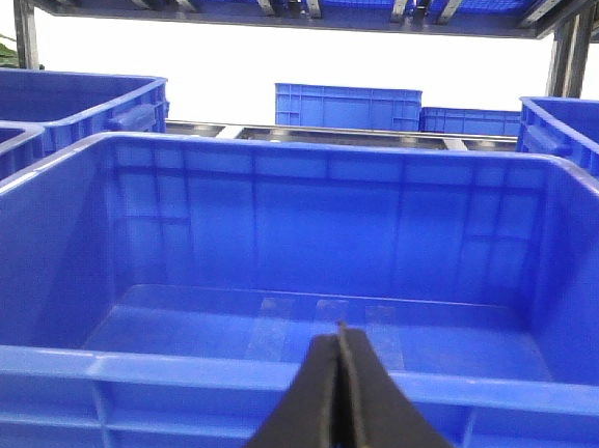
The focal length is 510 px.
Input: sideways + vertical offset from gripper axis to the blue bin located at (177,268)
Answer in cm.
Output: Shift 16.1 centimeters to the left and 14.7 centimeters down.
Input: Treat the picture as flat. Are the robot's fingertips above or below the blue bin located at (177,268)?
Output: In the picture, the robot's fingertips are below the blue bin located at (177,268).
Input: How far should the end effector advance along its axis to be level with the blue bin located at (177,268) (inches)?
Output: The blue bin located at (177,268): 14.8 inches.
